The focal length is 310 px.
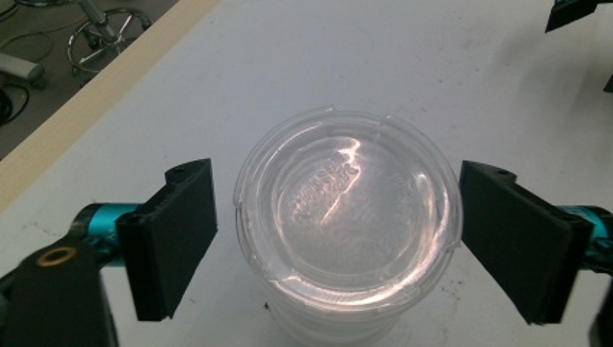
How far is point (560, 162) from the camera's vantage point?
0.27m

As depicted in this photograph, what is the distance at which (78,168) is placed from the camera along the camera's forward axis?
29.1 centimetres

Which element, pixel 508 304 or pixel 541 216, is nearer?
pixel 541 216

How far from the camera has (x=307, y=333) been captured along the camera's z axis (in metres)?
0.22

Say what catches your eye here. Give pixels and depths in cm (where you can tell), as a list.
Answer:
- white tabletop (405, 65): 32.8 cm
- clear lid (347, 210)

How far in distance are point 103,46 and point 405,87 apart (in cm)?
126.1

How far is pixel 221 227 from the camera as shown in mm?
260

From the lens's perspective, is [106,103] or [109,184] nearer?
[109,184]

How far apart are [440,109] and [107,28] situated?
130.5cm

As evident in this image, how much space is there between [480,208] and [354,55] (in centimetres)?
27.9

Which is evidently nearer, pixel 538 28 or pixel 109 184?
pixel 109 184

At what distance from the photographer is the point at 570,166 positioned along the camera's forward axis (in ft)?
0.88

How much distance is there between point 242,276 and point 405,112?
0.21m

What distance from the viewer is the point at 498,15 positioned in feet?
1.16

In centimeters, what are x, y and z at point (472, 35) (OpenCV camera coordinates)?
(18.1, -15.2, 34.2)

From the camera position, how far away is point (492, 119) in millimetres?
294

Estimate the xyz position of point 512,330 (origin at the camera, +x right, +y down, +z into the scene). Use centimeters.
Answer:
(14.4, 11.0, 21.8)

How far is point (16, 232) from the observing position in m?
0.27
